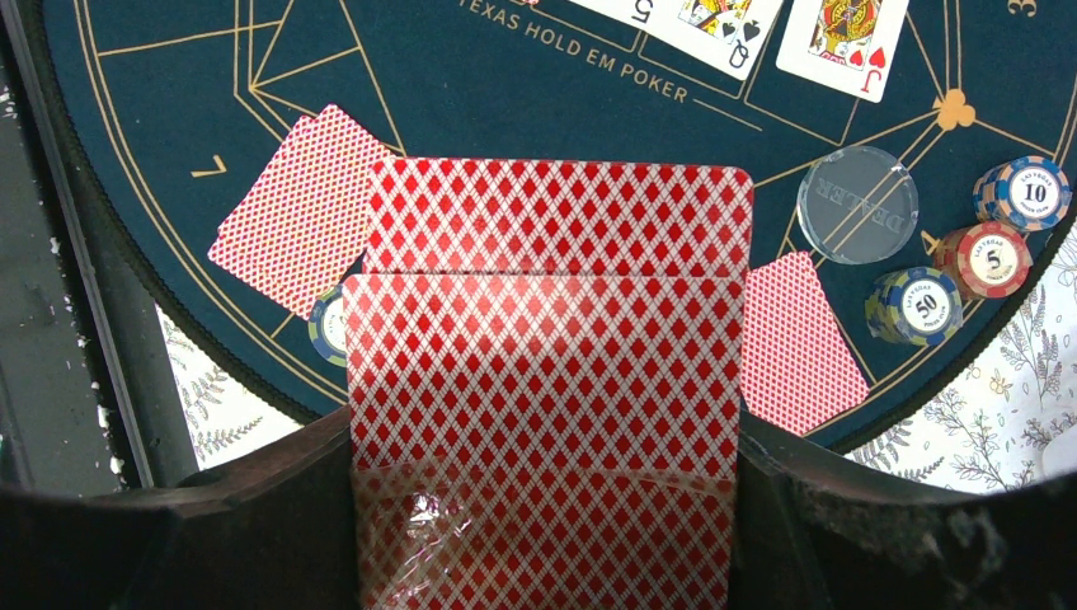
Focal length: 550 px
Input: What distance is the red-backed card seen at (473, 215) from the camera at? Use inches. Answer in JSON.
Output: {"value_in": 3.5}
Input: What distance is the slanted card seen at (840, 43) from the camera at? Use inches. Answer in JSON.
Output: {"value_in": 11.8}
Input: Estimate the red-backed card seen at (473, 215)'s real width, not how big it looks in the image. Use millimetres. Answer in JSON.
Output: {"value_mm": 18}
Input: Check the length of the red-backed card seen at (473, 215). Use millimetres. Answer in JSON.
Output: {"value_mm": 61}
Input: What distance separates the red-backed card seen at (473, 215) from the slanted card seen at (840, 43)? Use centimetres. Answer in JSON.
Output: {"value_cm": 30.5}
